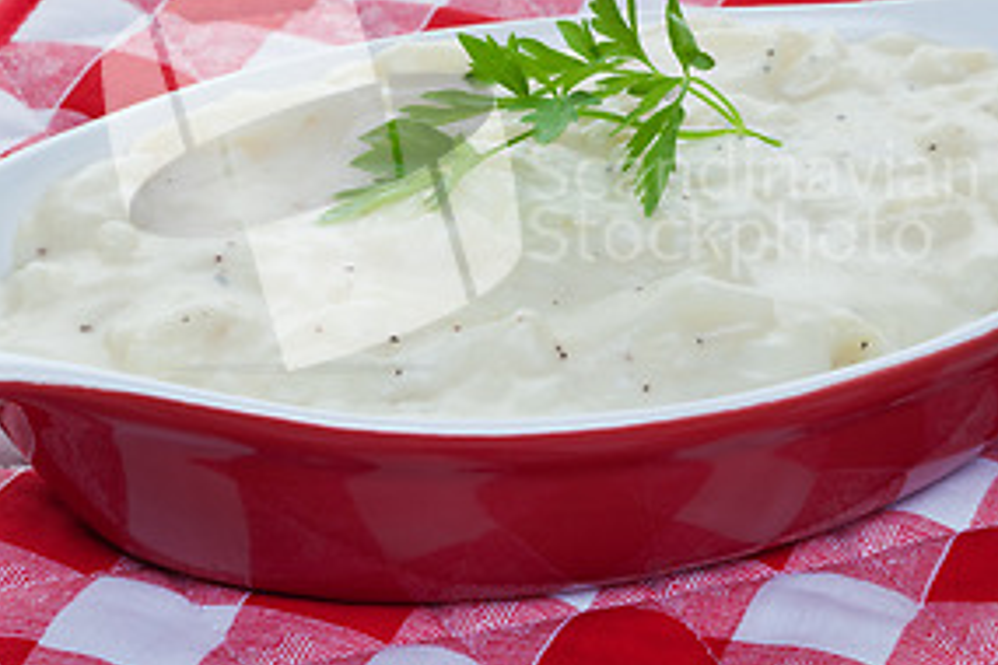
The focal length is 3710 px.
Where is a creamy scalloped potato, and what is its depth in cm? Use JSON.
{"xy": [579, 239], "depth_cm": 53.9}
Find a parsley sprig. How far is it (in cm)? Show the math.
Position in the image: (551, 103)
Opposite edges: (355, 159), (712, 61)
Span in the image = sqrt((712 - 355)^2 + (159 - 61)^2) = 370 px
Real span ≈ 5.5 cm
Distance = focal length * real span / span in the image = 3710 * 5.5 / 370 = 55.1 cm
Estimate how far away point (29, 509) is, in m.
0.554
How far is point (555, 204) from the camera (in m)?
0.544
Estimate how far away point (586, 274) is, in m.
0.535
